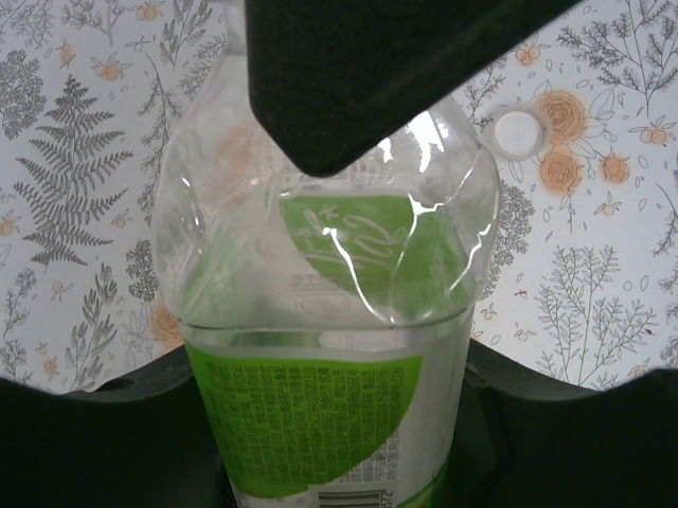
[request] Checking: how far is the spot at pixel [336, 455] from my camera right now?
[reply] 7.0 cm
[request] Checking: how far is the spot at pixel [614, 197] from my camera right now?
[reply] 29.7 cm
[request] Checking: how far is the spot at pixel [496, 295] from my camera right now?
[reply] 30.1 cm
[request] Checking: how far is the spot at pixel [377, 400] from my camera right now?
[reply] 6.5 cm
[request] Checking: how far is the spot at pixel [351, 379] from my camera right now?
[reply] 6.3 cm
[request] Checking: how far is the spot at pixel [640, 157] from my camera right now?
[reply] 29.7 cm
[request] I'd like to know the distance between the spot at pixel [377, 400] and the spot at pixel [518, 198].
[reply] 27.8 cm
